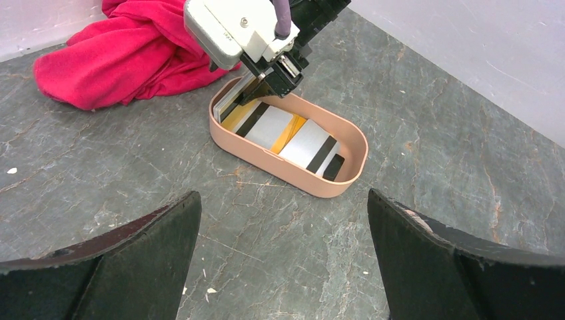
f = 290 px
Input: gap between jaw tips and the card holder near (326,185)? Round it.
Output: approximately 16cm
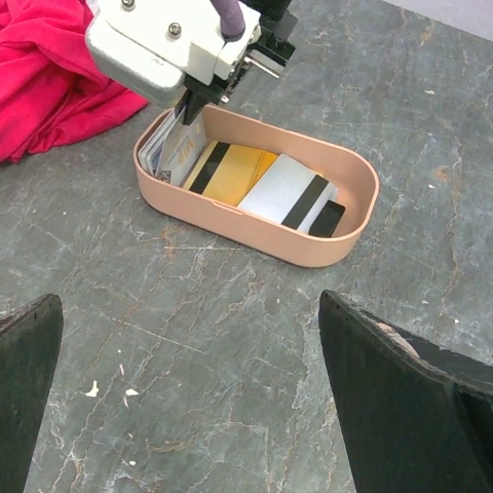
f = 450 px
Input: gap between jaw tips and the card holder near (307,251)? Round it.
Output: approximately 19cm
